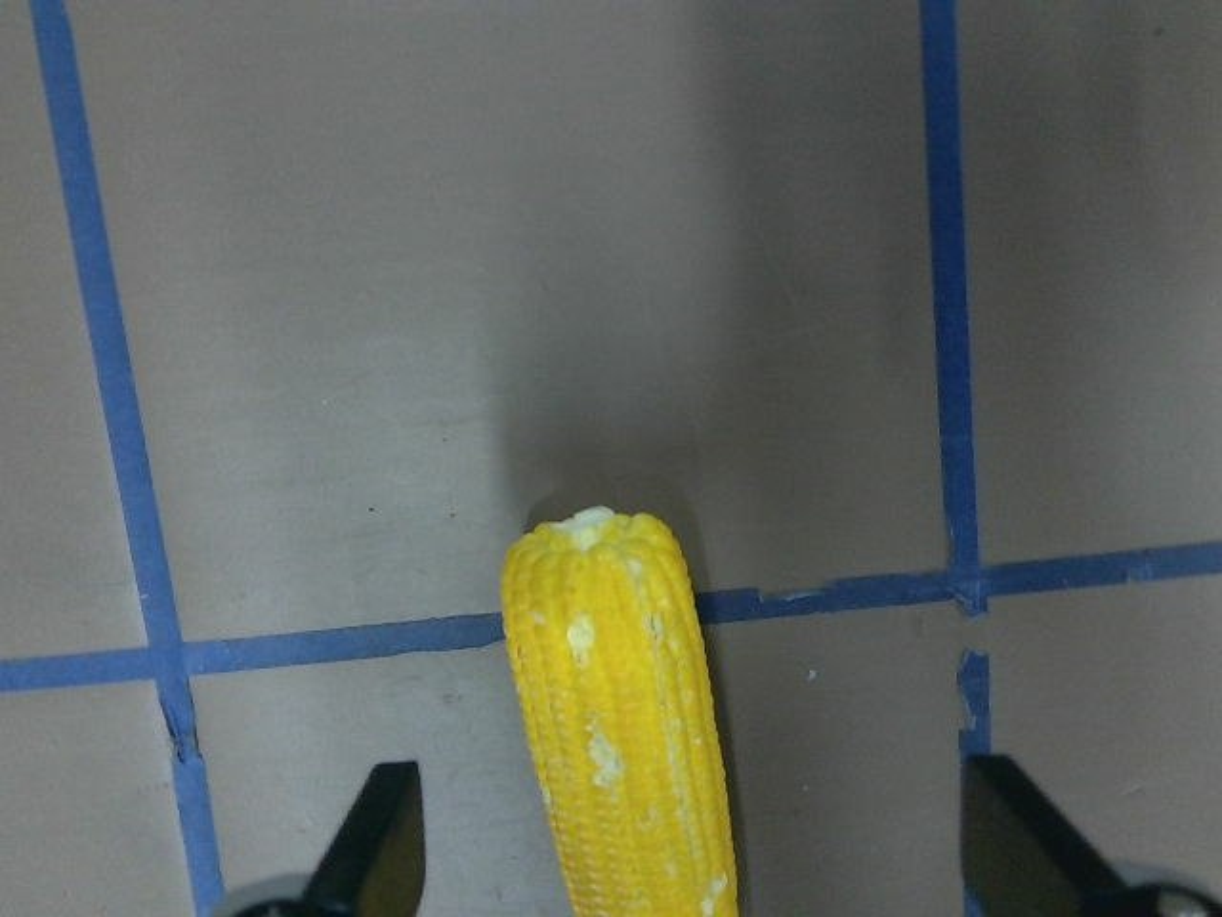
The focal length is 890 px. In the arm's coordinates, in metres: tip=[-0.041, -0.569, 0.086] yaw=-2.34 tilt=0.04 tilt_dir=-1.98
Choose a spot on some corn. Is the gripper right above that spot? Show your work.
Corn: at (604, 644)
Where the gripper would land: (660, 675)
Error right in the image ≈ -0.013 m
Error up in the image ≈ 0.008 m
Image right, in the arm's axes = (cos(yaw), sin(yaw)) = (cos(-2.34), sin(-2.34)) = (-0.696, -0.718)
Image up, in the arm's axes = (-sin(yaw), cos(yaw)) = (0.718, -0.696)
Move = error right × image right + error up × image up = -0.013 × (-0.696, -0.718) + 0.008 × (0.718, -0.696) = (0.015, 0.004) m
New position = tip + move = (-0.041, -0.569) + (0.015, 0.004) = (-0.026, -0.565) m
Distance to move = √(0.015² + 0.004²) = 0.016 m
Lined up (within 0.02 m)? 0.016 < 0.02, so yes
